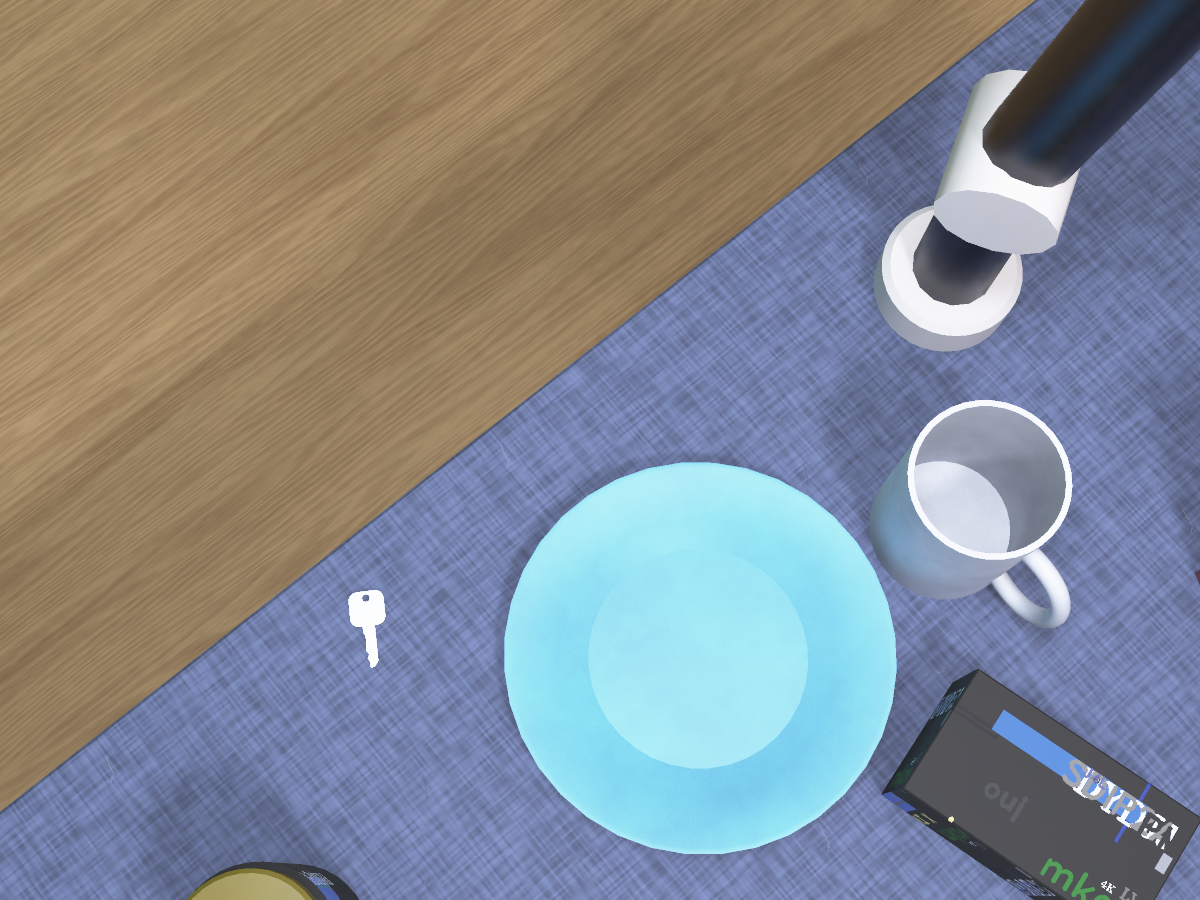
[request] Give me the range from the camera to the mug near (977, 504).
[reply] That's 89.1 cm.
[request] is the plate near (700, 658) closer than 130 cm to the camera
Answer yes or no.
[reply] Yes
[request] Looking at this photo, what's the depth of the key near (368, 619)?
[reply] I'd say 87.4 cm.
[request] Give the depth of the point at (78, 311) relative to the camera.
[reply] The point at (78, 311) sits about 166.5 cm away.
